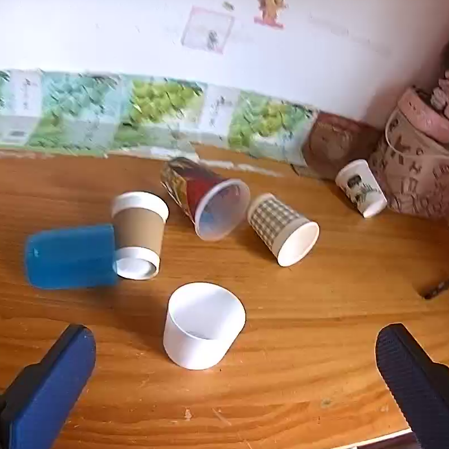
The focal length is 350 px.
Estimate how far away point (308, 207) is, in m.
0.578
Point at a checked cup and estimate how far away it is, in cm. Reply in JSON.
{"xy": [282, 229], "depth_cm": 43.8}
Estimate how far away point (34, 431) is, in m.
0.066
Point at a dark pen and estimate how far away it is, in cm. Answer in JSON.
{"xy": [440, 287], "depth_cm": 51.1}
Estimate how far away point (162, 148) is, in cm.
58.0
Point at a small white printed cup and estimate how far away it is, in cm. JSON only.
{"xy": [361, 188], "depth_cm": 58.0}
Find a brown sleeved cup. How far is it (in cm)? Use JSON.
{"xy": [137, 236], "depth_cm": 37.1}
